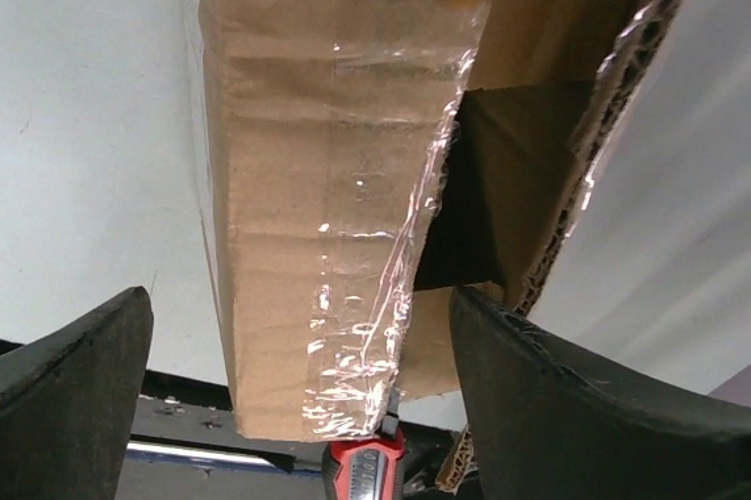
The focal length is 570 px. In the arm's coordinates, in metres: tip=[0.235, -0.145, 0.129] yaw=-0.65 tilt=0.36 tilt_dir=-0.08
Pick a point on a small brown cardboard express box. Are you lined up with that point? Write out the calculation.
Small brown cardboard express box: pixel (349, 5)
Where the gripper would land: (299, 298)
Gap right in the picture: about 0.007 m
Gap up in the picture: about 0.077 m
Picture right, in the arm's axes = (cos(yaw), sin(yaw)) = (cos(-0.65), sin(-0.65)) = (0.796, -0.605)
Picture up, in the arm's axes = (-sin(yaw), cos(yaw)) = (0.605, 0.796)
Move = gap right * picture right + gap up * picture up = 0.007 * (0.796, -0.605) + 0.077 * (0.605, 0.796) = (0.052, 0.057) m
Goal = tip + move = (0.235, -0.145) + (0.052, 0.057) = (0.287, -0.088) m
Distance to move = sqrt(0.052^2 + 0.057^2) = 0.077 m
Lined up (within 0.02 m)? 0.077 >= 0.02, so no
